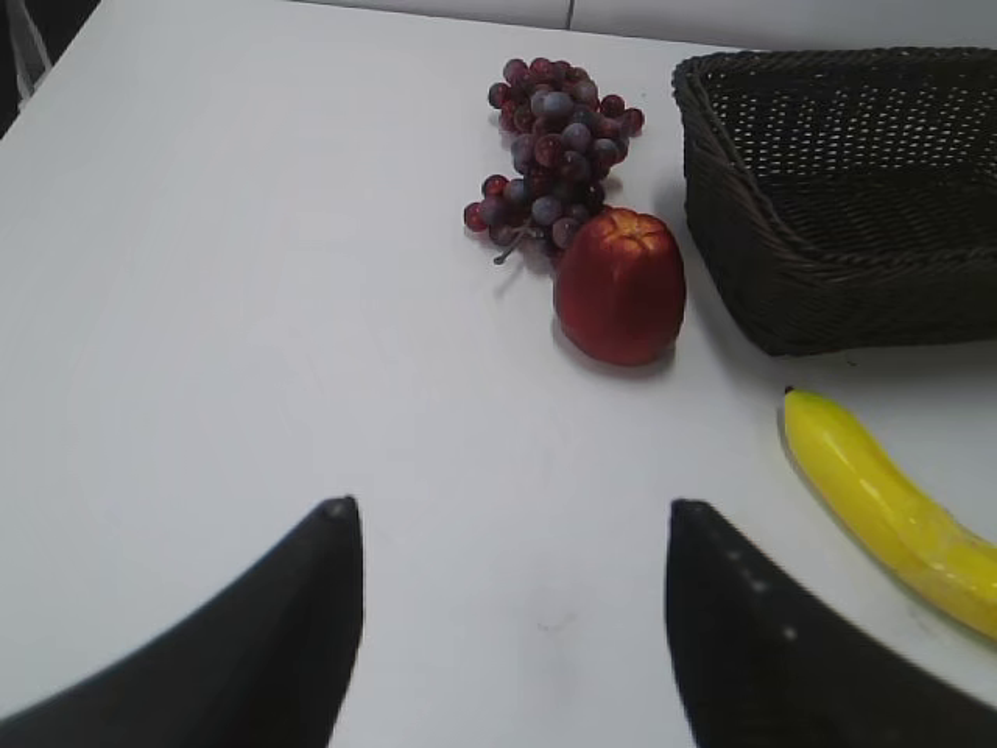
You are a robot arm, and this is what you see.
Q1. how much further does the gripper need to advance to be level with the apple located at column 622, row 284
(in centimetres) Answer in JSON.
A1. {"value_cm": 28.8}

